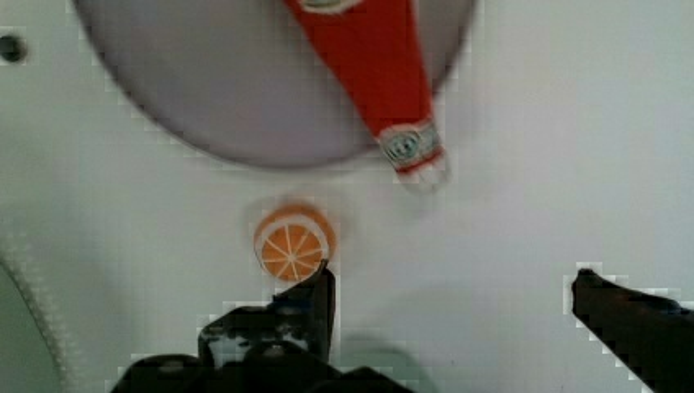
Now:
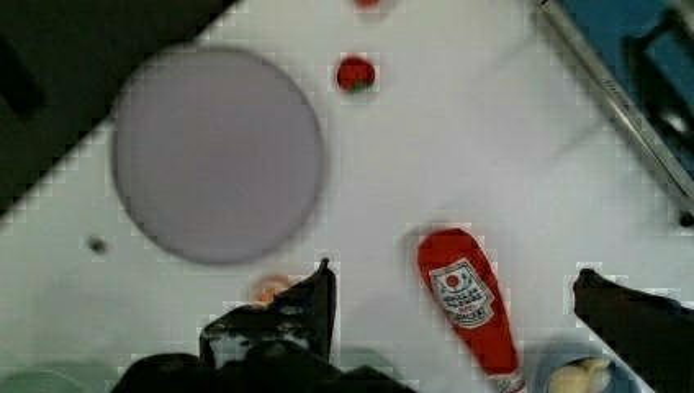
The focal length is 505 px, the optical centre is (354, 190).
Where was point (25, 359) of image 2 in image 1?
out of view
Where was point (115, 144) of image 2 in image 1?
out of view
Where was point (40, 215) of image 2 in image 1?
out of view
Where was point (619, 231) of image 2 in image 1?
out of view
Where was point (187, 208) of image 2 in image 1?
out of view
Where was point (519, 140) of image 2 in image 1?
[500, 242]
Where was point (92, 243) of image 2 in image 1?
out of view
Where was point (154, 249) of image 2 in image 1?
out of view
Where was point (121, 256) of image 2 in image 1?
out of view
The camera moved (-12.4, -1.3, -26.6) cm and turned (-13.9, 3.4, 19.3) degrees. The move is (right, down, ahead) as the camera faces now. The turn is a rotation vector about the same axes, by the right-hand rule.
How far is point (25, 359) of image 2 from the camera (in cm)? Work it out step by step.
In image 1: out of view, so can't triangulate
Estimated depth: about 56.0 cm
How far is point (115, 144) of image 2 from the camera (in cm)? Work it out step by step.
In image 1: out of view, so can't triangulate
Estimated depth: about 54.2 cm
